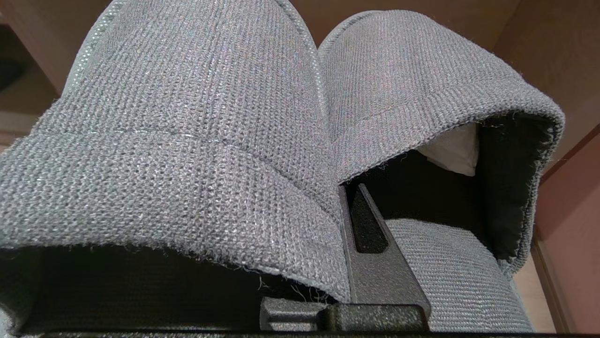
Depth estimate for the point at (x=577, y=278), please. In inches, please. Roughly 25.1 in
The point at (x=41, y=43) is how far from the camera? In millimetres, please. Roughly 637 mm
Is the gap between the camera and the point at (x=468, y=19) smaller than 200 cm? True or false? True
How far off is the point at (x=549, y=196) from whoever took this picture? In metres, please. Roughly 0.730 m
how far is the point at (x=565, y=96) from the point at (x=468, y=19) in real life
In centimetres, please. Roughly 40.9 cm
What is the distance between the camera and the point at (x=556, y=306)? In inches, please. Roughly 26.2 in
